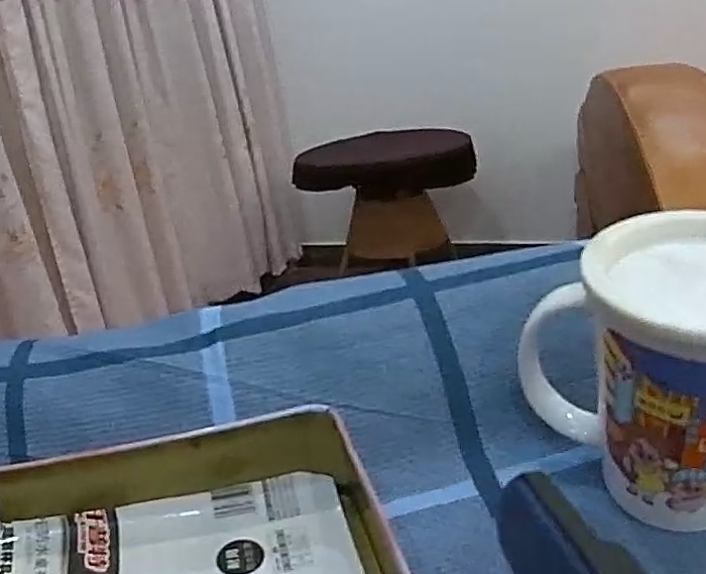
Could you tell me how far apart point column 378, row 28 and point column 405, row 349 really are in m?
2.27m
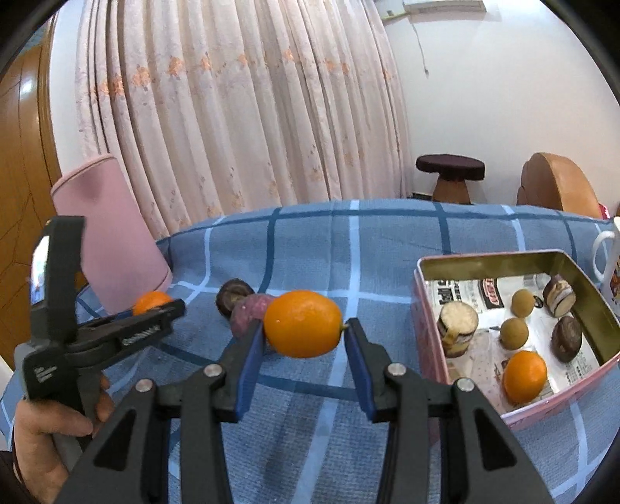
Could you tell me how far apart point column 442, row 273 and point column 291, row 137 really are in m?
1.22m
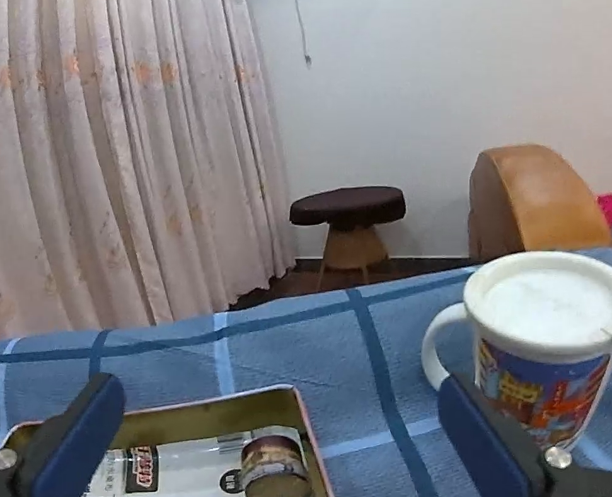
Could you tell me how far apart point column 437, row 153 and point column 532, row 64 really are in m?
0.84m
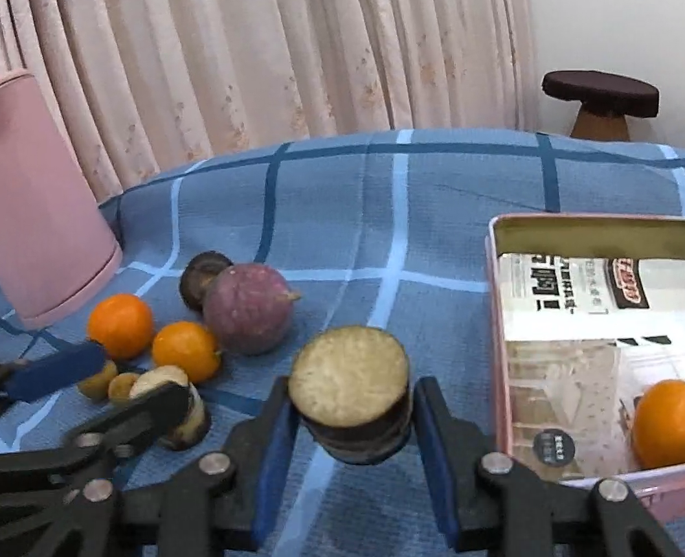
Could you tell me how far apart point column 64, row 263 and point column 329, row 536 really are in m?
0.32m
